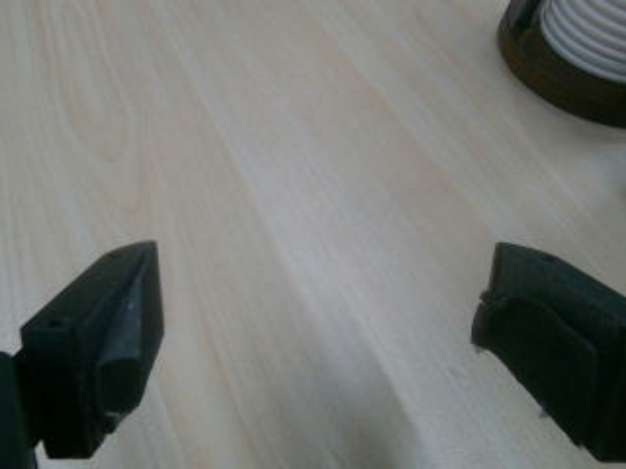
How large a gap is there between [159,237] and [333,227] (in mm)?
70

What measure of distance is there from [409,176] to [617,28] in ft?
0.357

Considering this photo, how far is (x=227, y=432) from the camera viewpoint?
133 millimetres

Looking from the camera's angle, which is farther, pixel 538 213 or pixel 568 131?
pixel 568 131

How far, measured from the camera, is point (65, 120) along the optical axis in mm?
190

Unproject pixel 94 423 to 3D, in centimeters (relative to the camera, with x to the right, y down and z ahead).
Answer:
(-3.6, 3.1, 6.7)

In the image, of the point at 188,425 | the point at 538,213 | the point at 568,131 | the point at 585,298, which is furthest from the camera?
the point at 568,131

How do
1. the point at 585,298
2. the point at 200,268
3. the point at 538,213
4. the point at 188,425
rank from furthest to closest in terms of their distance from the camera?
the point at 538,213 > the point at 200,268 > the point at 188,425 > the point at 585,298

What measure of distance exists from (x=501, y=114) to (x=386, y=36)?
7.6cm

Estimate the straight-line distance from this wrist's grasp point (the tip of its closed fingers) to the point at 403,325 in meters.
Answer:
0.058

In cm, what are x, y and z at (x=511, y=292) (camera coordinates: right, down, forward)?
(4.1, 1.2, 9.1)

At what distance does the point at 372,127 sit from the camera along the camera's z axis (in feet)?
0.660

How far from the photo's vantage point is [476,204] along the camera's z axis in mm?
184

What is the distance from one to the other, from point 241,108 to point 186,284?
0.303ft

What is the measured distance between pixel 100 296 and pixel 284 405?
8.6 cm

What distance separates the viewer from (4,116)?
0.188 m

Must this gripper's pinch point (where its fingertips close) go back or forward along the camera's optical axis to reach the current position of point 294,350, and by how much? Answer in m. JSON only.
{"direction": "forward", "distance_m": 0.035}

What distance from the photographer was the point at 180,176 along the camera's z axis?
180 millimetres

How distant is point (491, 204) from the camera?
0.184m

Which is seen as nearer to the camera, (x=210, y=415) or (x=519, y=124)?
(x=210, y=415)

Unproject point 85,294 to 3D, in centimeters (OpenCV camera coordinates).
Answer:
(-4.0, 1.0, 7.1)

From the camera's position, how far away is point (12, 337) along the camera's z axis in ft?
0.459

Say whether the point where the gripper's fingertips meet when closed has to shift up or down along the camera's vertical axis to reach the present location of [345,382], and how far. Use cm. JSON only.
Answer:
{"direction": "down", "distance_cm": 4.1}

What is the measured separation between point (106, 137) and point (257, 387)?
0.130 metres

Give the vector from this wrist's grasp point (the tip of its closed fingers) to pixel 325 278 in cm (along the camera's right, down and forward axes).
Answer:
(0.4, 0.8, 4.9)

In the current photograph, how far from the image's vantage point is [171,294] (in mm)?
154
